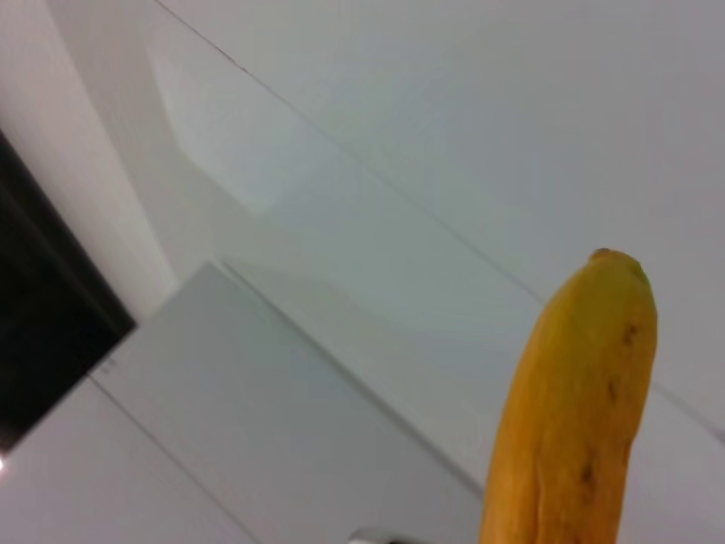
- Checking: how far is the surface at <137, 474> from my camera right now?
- Roughly 4.5 feet from the viewpoint.
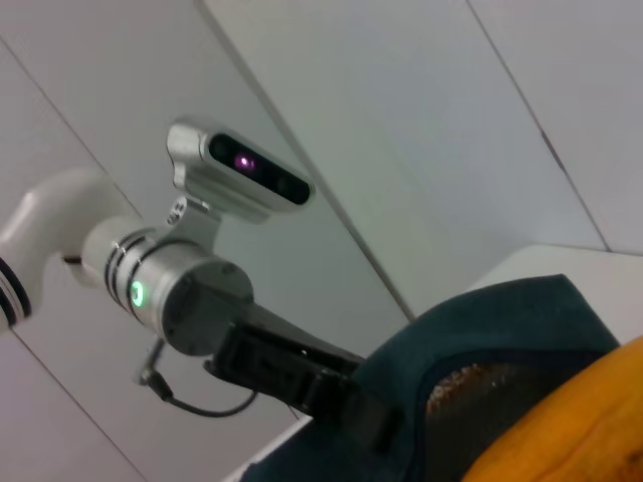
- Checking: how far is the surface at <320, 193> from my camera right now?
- Roughly 4.4 feet from the viewpoint.
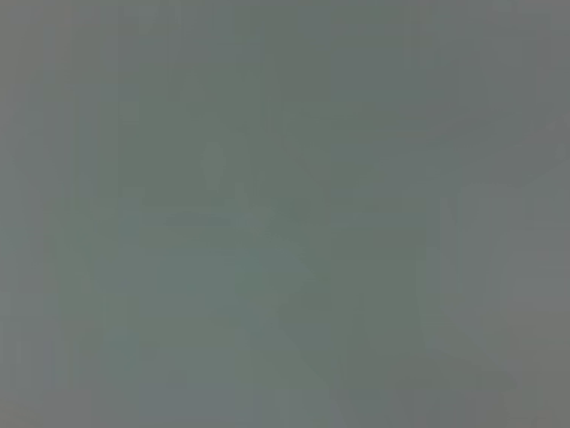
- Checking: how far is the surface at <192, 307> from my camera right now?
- Roughly 1.3 feet from the viewpoint.
